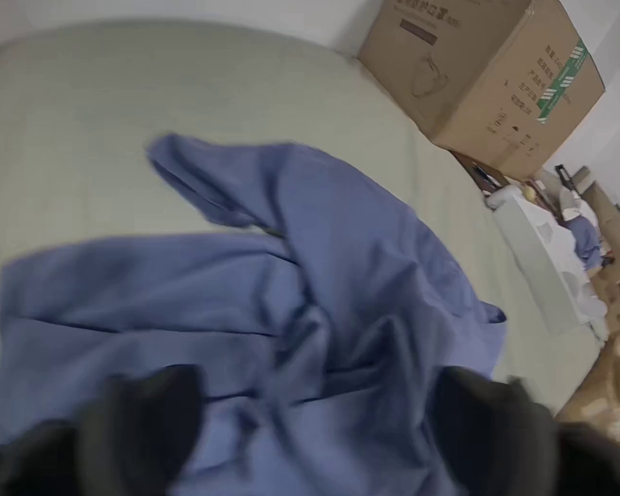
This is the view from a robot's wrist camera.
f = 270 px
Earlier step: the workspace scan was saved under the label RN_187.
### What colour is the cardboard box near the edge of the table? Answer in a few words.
Brown

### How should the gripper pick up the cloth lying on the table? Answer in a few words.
Pinch an edge and lift gently

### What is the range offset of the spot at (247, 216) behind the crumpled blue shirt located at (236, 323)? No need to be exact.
About 54 mm.

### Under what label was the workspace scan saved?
The workspace scan was saved under the label RN_187.

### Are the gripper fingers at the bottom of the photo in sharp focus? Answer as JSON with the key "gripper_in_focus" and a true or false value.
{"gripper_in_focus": false}

